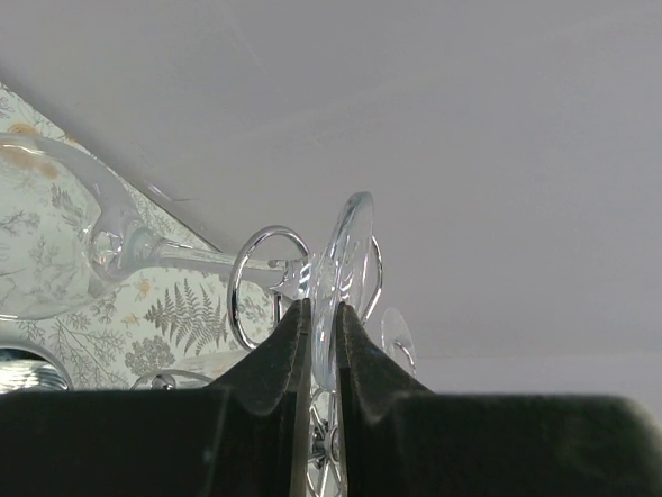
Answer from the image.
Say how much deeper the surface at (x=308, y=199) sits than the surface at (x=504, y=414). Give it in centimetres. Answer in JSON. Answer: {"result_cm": 54.0}
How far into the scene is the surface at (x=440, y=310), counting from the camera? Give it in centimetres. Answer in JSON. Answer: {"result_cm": 84.8}
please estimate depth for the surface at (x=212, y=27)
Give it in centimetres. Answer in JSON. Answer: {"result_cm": 37.1}
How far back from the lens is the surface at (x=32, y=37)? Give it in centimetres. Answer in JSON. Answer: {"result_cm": 38.8}
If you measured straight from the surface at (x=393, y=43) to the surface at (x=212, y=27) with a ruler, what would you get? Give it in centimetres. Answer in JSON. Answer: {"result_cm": 15.2}
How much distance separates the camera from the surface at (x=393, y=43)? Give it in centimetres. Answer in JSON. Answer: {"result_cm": 37.2}
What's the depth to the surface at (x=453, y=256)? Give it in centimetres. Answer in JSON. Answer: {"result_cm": 67.1}
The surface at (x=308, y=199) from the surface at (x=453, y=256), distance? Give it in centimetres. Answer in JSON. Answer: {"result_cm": 24.9}
